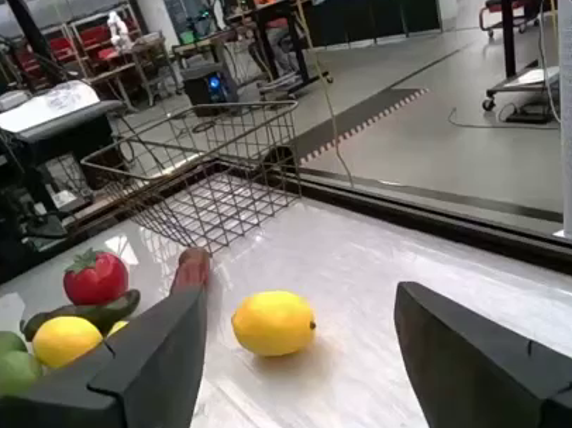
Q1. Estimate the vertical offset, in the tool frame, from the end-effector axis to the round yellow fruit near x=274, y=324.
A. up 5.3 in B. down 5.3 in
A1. B

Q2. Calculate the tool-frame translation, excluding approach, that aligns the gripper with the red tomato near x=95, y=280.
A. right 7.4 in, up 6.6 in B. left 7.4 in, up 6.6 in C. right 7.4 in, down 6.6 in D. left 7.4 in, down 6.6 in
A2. D

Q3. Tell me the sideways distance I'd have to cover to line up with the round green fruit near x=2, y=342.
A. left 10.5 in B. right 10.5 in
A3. A

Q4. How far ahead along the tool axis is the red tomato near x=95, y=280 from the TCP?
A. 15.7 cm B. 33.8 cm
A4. B

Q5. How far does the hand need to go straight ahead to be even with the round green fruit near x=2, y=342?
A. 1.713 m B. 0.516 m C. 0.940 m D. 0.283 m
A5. D

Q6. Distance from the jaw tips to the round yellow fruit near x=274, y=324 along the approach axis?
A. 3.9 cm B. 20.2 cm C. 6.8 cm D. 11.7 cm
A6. B

